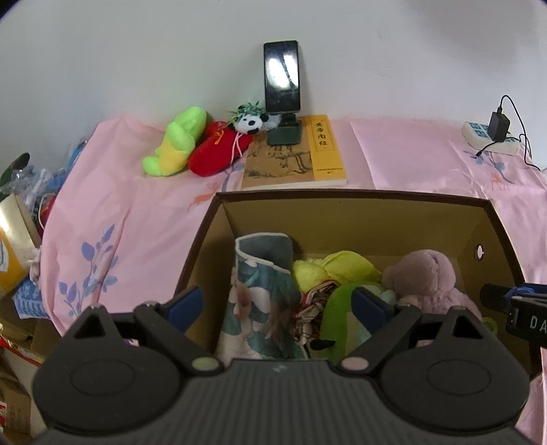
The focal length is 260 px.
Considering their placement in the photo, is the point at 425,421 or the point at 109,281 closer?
the point at 425,421

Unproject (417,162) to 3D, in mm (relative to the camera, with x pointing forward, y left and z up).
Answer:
(430, -260, 124)

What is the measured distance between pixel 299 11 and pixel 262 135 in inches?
11.46

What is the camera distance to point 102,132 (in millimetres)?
497

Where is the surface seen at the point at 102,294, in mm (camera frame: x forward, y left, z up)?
(328, 293, -109)

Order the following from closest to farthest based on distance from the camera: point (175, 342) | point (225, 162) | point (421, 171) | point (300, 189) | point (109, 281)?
point (175, 342)
point (300, 189)
point (109, 281)
point (421, 171)
point (225, 162)

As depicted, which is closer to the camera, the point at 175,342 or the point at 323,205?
the point at 175,342

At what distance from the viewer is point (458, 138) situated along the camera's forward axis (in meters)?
0.480

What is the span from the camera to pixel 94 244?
0.395 metres

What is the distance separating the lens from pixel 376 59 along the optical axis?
0.441 m

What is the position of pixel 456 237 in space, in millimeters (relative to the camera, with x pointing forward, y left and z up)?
(266, -220, -13)

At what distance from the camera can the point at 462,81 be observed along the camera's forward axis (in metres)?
0.433

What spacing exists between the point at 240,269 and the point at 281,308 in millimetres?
63

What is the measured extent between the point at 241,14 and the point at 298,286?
520 mm

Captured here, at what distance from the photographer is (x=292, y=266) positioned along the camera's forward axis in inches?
10.85

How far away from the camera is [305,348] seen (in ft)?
0.749

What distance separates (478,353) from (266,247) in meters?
0.231

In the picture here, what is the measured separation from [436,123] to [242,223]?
560mm

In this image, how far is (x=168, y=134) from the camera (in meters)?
0.421

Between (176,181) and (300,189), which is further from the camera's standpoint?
(176,181)

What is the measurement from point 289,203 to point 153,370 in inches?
8.98

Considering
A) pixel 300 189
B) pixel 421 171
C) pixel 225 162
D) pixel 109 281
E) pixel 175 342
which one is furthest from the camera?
pixel 225 162

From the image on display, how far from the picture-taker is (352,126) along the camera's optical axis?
52.9 centimetres
